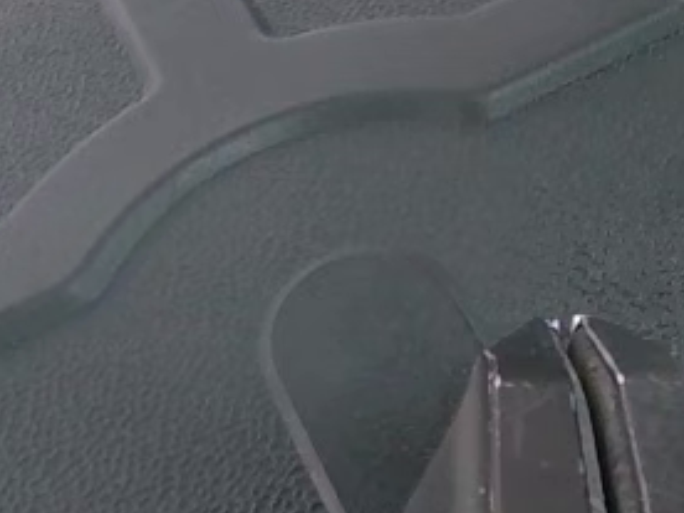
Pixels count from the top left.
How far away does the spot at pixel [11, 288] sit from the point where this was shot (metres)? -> Roughly 0.132 metres.
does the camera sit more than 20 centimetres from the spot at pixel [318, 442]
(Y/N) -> N.
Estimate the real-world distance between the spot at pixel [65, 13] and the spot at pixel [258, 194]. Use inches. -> Roughly 2.6 inches.
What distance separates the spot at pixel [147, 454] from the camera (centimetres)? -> Roughly 11.4 centimetres.
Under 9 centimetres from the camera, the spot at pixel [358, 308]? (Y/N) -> N.
